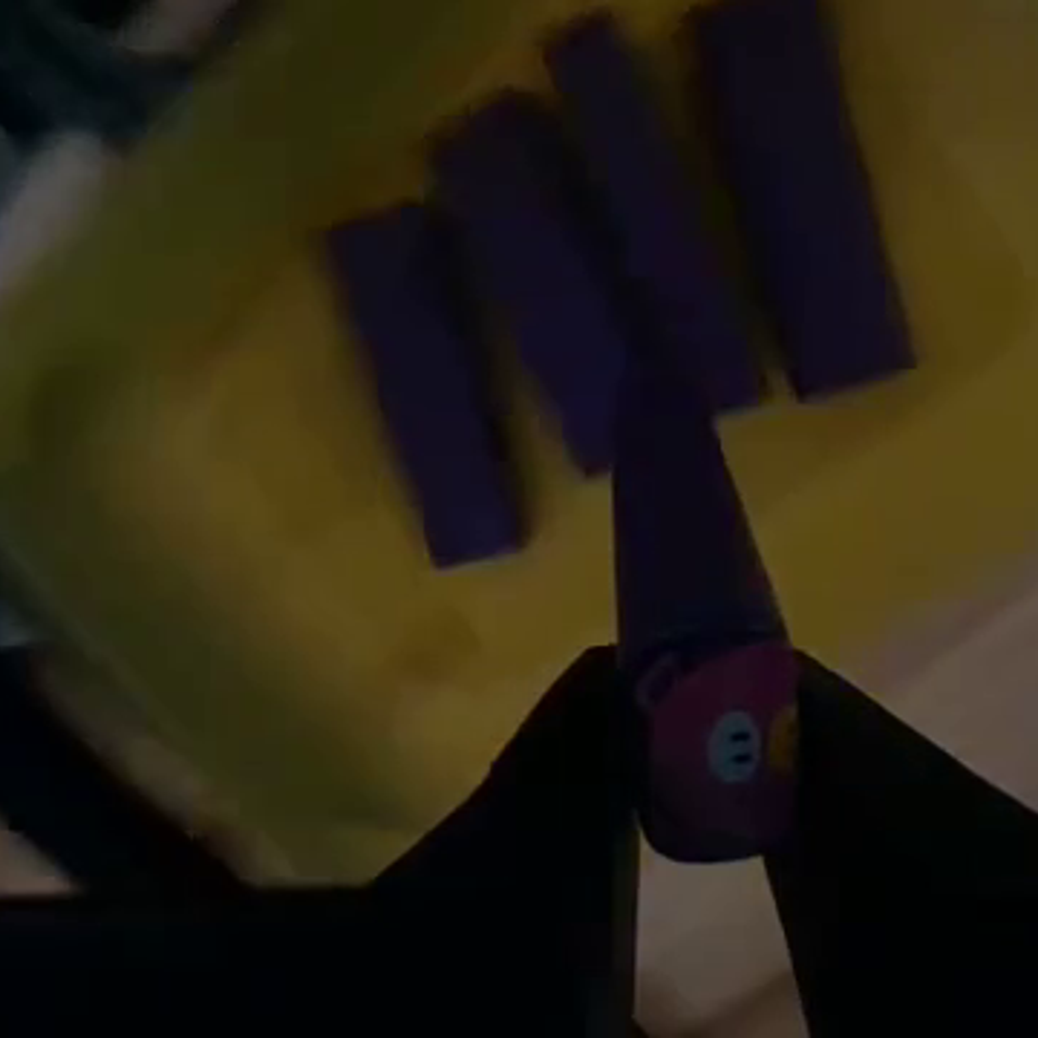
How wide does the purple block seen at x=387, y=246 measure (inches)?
0.9 in
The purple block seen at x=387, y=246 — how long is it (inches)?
2.9 in
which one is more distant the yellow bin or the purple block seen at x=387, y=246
the yellow bin
